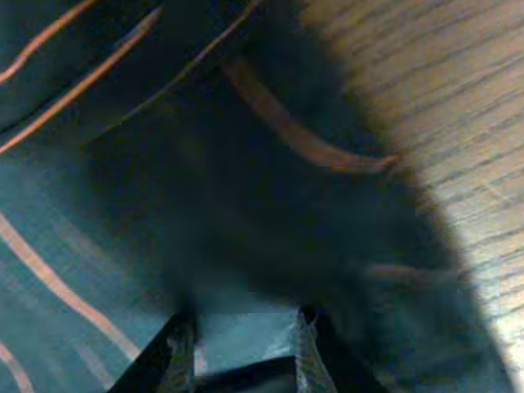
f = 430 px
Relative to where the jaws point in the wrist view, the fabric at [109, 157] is 42 mm up.
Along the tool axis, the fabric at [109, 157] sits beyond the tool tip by 7 mm.
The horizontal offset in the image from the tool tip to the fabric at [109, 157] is 26 mm to the left.
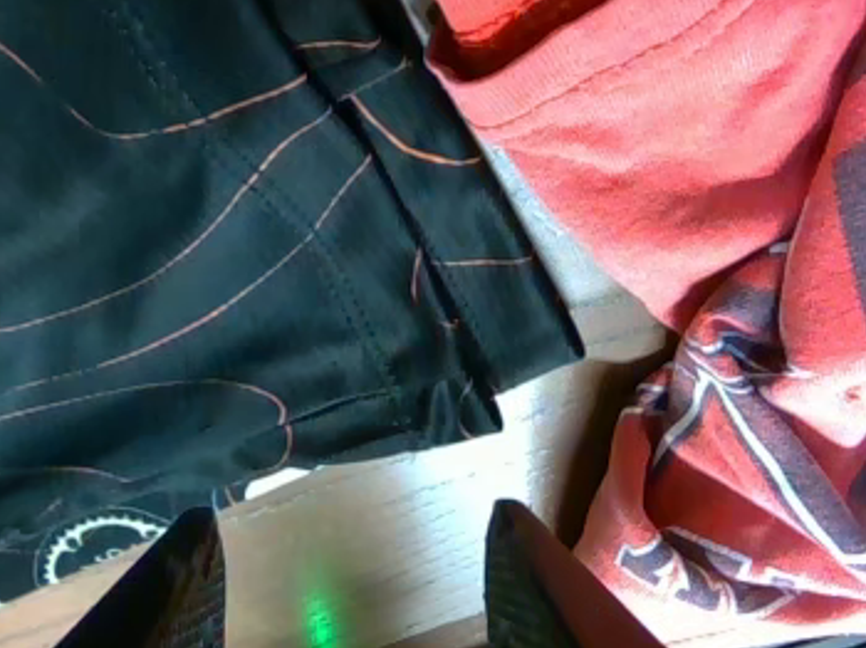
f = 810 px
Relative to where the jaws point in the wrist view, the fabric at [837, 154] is 34 mm up.
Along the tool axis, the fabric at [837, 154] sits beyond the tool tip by 57 mm.
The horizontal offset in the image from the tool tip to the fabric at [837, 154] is 80 mm to the right.
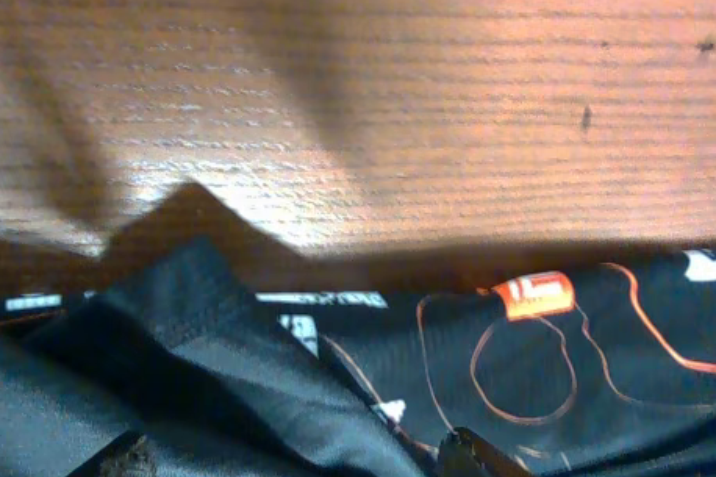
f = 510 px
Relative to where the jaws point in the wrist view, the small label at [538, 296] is 1 mm up.
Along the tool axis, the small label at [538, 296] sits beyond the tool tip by 61 mm.
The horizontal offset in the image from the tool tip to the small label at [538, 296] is 72 mm to the right.
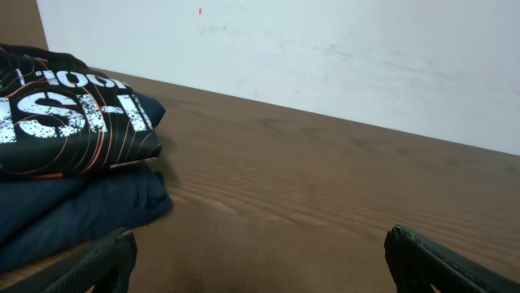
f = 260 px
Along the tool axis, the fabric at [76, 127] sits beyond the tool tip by 126 mm.
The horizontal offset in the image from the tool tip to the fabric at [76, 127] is 150 mm to the left.
